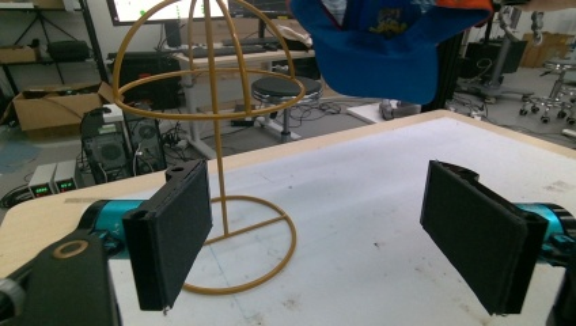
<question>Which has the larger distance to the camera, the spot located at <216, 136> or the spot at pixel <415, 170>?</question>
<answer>the spot at pixel <415, 170></answer>
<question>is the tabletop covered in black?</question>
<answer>no, the tabletop surface is white.</answer>
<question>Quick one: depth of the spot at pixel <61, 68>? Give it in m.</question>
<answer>2.6m</answer>
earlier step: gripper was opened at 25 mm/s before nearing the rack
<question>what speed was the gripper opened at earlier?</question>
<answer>25 mm/s</answer>
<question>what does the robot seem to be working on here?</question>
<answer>it looks like a hat is being hung on or taken off the wire rack.</answer>
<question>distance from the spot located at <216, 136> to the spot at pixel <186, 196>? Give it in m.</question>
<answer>0.2m</answer>
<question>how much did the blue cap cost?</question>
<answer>i can't tell the price of the cap from a photo.</answer>
